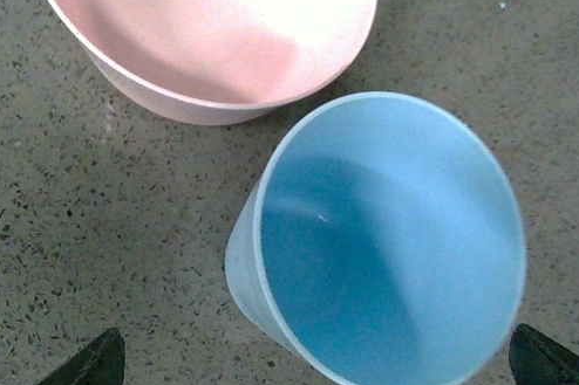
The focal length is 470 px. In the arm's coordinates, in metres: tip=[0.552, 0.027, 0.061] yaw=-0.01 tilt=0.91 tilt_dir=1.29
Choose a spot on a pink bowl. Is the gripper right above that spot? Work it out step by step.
Pink bowl: at (212, 36)
Spot straight below the gripper: (224, 364)
Error right in the picture ~ -0.016 m
Error up in the picture ~ 0.128 m
Picture right, in the arm's axes = (cos(yaw), sin(yaw)) = (cos(-0.01), sin(-0.01)) = (1.000, -0.010)
Picture up, in the arm's axes = (-sin(yaw), cos(yaw)) = (0.010, 1.000)
Move = error right * picture right + error up * picture up = -0.016 * (1.000, -0.010) + 0.128 * (0.010, 1.000) = (-0.015, 0.128) m
Goal = tip + move = (0.552, 0.027) + (-0.015, 0.128) = (0.537, 0.155) m
Length of the move = sqrt((-0.015)**2 + 0.128**2) = 0.129 m
Lined up (within 0.02 m)? 0.129 >= 0.02, so no
